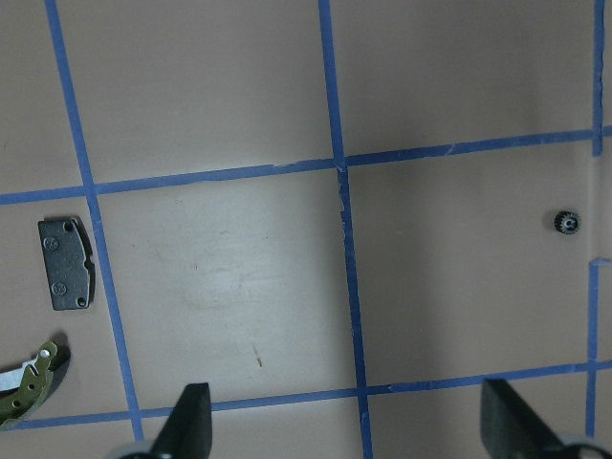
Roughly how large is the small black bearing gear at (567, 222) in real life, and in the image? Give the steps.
Physical size ≈ 2.4 cm
Opposite edges: (555, 218), (578, 226)
Apparent size = √((578 − 555)² + (226 − 218)²) = 24 px
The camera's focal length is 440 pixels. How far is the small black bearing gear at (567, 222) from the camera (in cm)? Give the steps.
Distance from the camera = focal length × physical size ÷ apparent size = 440 × 2.4 ÷ 24 = 44.0 cm
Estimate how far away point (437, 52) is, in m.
0.400
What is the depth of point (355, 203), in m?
0.427
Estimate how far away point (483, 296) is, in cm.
44.7
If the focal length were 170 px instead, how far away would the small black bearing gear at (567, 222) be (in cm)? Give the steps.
Distance from the camera = focal length × physical size ÷ apparent size = 170 × 2.4 ÷ 24 = 17.0 cm
